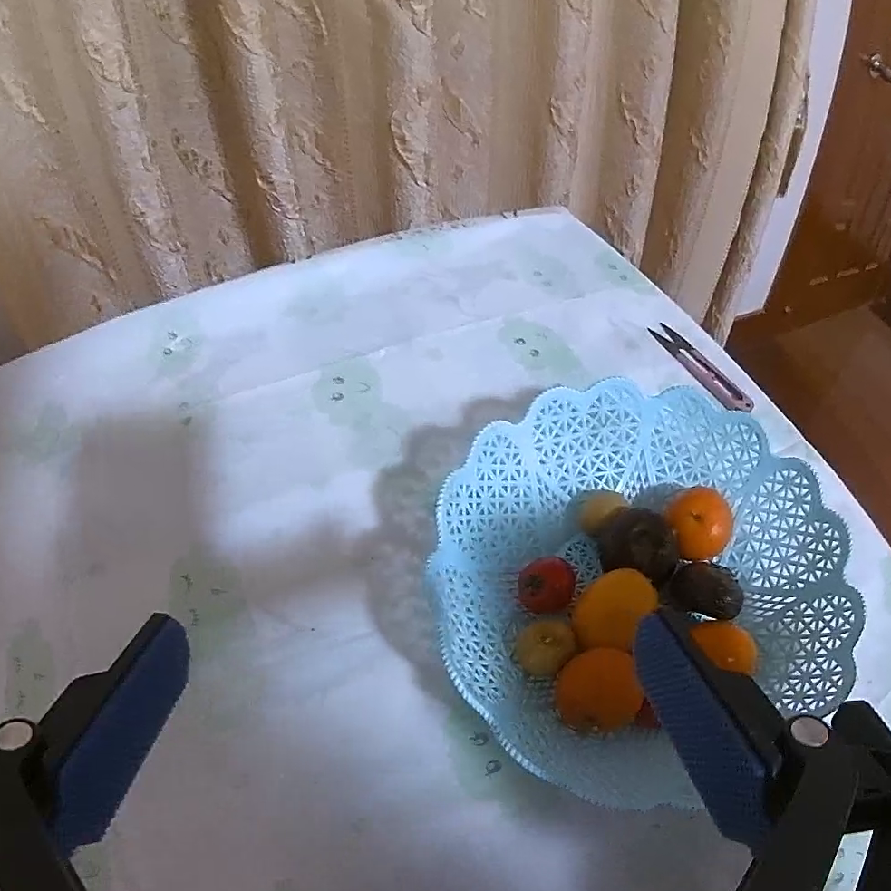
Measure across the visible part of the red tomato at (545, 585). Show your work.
Actual size ≈ 2.7 cm
Edges: (518, 585), (575, 585)
Size in pixels = 575 - 518 = 57 px
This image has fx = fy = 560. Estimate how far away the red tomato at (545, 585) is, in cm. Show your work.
Depth = focal length · actual size / size in pixels = 560 · 2.7 / 57 = 26.5 cm
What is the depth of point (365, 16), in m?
0.448
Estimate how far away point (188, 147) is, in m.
0.549
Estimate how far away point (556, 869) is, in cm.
18.9
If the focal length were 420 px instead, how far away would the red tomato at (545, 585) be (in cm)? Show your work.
Depth = focal length · actual size / size in pixels = 420 · 2.7 / 57 = 19.9 cm
